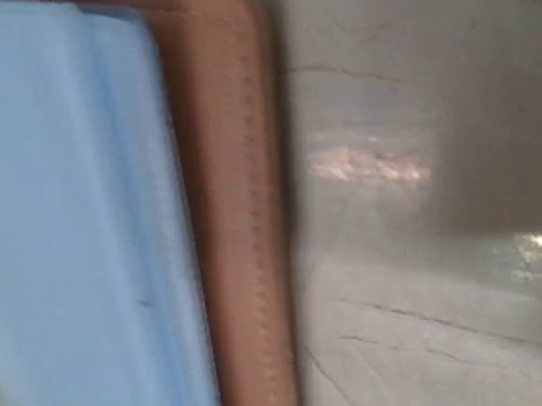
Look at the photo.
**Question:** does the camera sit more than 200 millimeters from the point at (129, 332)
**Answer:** No

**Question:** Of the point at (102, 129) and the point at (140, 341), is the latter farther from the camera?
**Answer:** Yes

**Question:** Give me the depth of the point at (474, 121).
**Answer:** 95 millimeters

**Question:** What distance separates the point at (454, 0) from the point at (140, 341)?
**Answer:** 79 millimeters

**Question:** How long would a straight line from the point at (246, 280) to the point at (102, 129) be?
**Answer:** 33 millimeters

